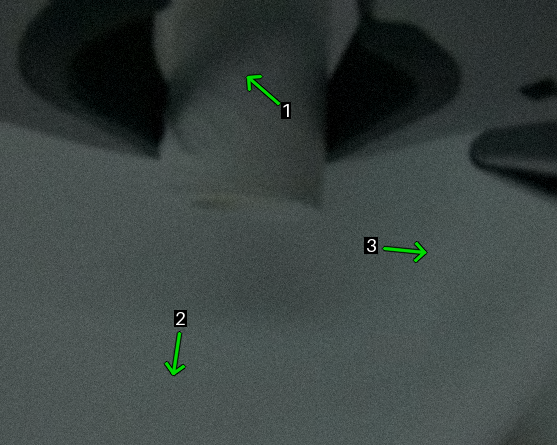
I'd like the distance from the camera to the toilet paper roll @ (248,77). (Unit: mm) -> 76 mm
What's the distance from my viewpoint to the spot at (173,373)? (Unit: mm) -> 175 mm
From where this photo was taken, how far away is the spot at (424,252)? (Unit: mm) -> 245 mm
